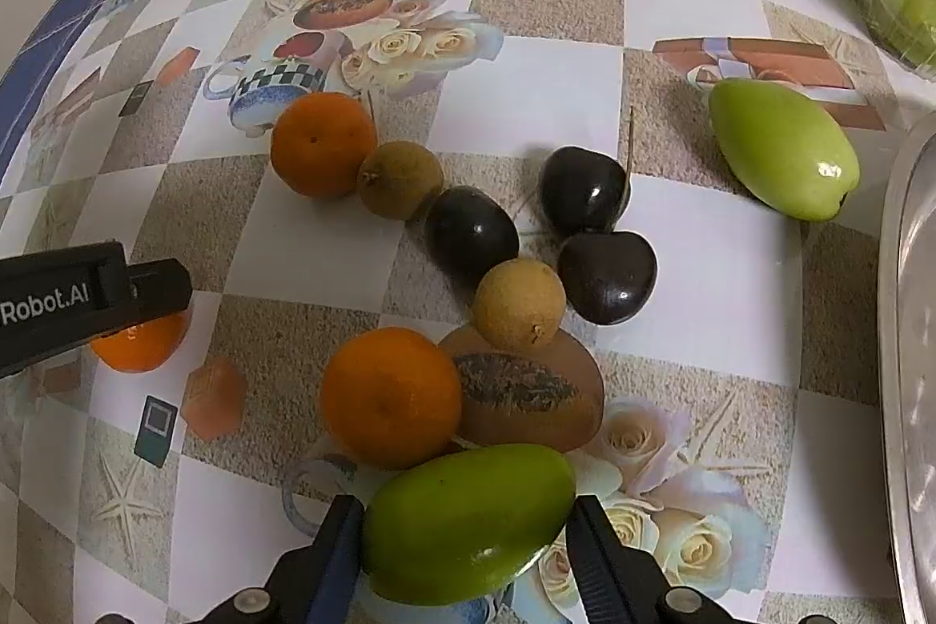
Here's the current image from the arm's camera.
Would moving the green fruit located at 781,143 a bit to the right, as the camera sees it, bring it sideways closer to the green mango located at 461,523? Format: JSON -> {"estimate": "no"}
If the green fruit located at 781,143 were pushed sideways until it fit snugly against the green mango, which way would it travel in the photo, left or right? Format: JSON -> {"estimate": "left"}
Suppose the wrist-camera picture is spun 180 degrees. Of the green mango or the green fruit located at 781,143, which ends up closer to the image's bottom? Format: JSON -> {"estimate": "the green fruit"}
